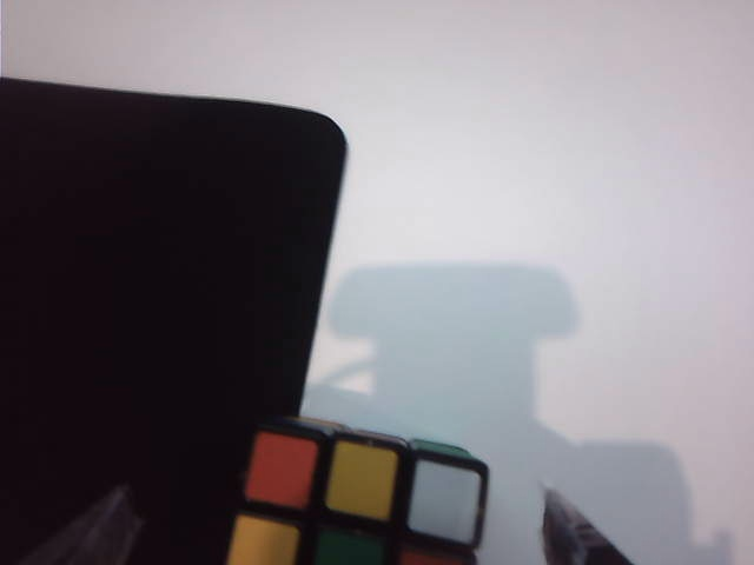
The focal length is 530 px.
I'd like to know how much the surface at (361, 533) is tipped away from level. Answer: ~1 degree
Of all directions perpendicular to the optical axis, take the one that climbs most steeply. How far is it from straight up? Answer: ~76 degrees
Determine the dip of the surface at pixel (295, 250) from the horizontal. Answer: ~1 degree
